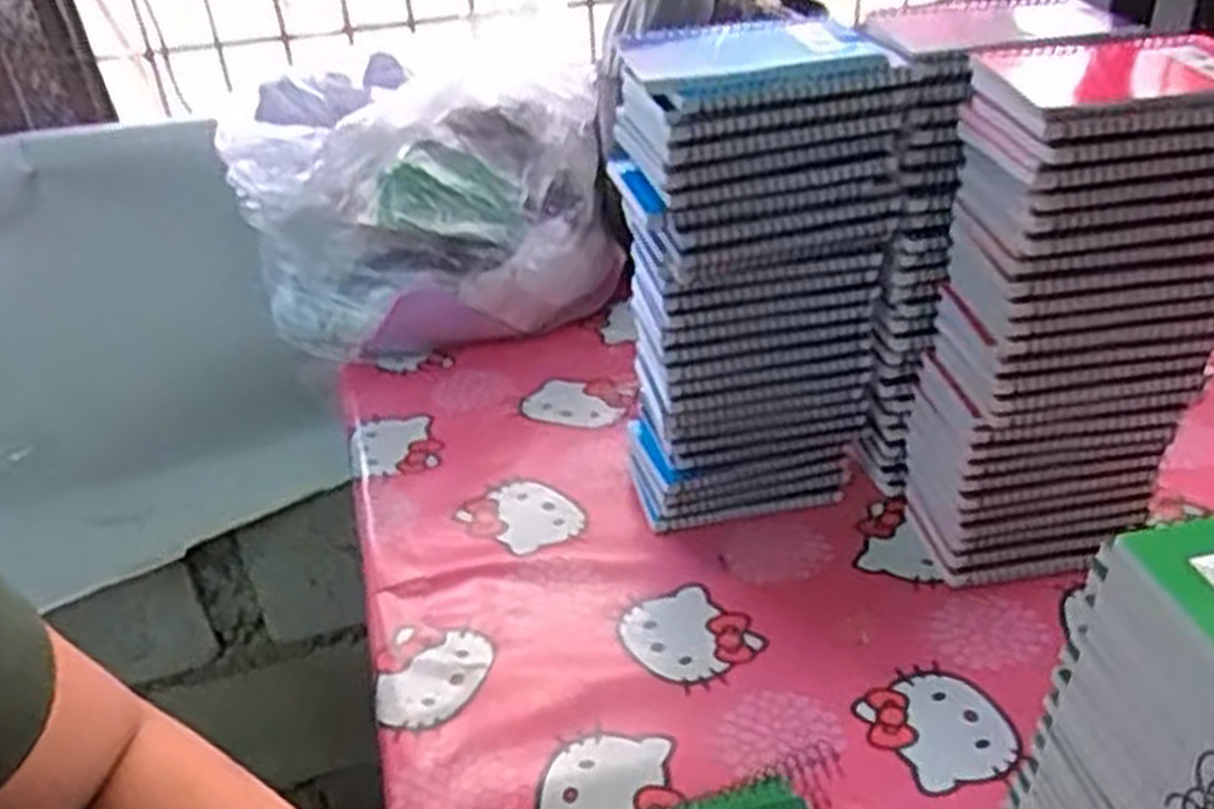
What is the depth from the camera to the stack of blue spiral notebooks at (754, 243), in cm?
66.3
